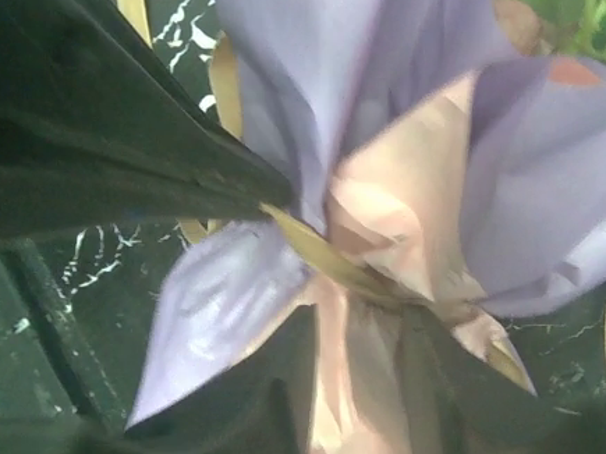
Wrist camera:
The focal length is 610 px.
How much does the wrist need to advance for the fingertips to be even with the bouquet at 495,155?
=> 0.9 centimeters
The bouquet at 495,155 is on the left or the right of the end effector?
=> Right
